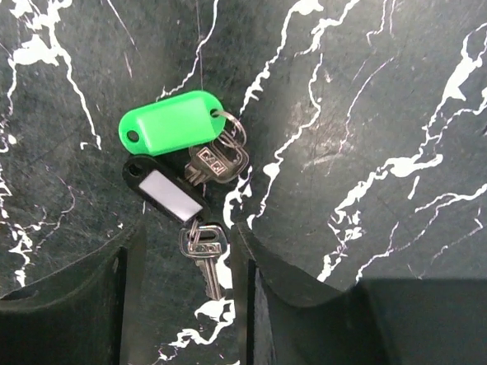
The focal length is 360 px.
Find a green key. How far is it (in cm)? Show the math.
Location: (174, 124)
Endpoints: (165, 100), (178, 149)
Size in the image = √((178 - 165)² + (149 - 100)²) = 51 px
Actual size ≈ 2.1 cm
Depth = focal length × actual size / size in the image = 360 × 2.1 / 51 = 14.8 cm
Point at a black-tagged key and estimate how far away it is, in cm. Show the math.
Location: (169, 193)
Endpoints: (127, 161), (204, 220)
Size in the image = √((204 - 127)² + (220 - 161)²) = 97 px
Actual size ≈ 4.7 cm
Depth = focal length × actual size / size in the image = 360 × 4.7 / 97 = 17.4 cm
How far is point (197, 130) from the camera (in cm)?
14.9
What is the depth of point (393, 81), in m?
0.137
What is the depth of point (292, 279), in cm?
8.3
